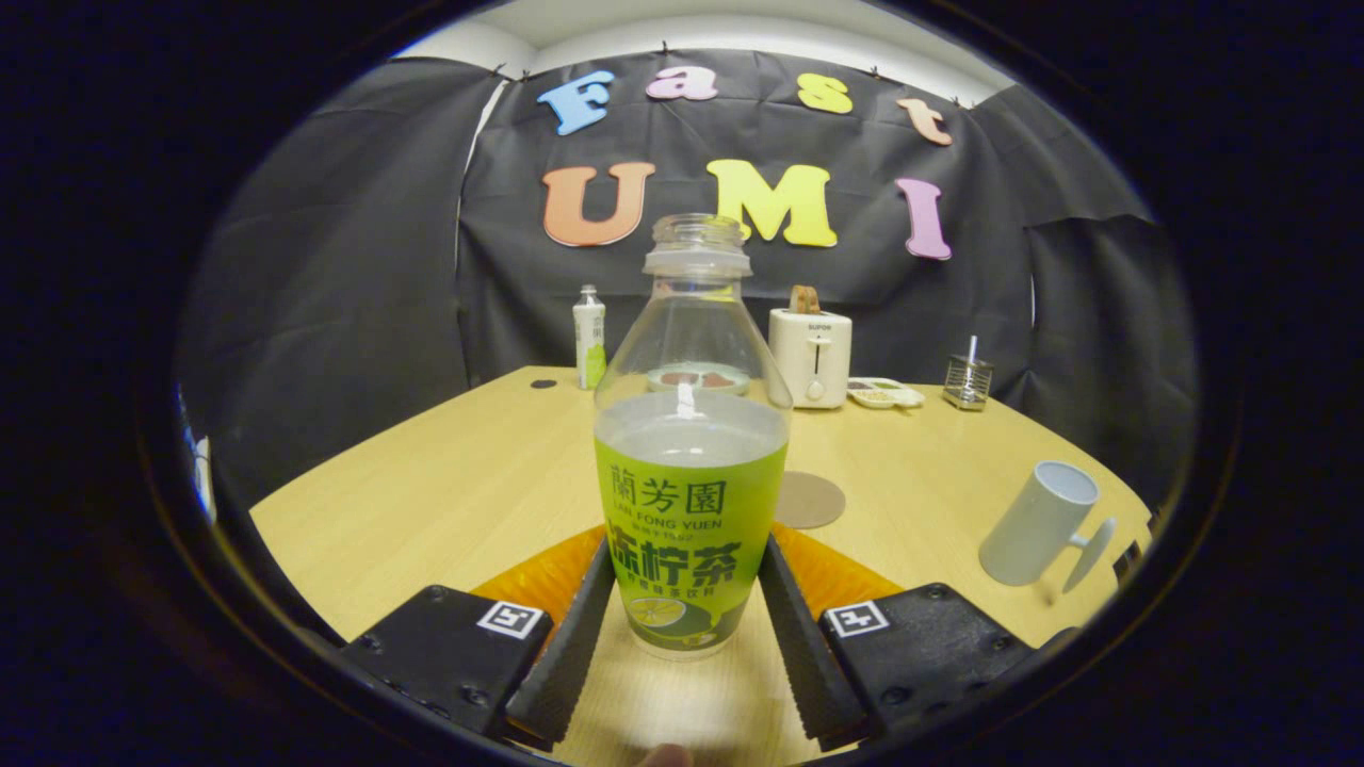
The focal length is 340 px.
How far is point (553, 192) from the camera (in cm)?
71.9
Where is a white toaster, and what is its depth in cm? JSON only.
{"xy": [807, 337], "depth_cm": 48.7}
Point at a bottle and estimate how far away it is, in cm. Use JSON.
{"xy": [694, 397], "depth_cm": 9.1}
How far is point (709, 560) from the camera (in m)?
0.096
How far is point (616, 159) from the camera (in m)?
0.701
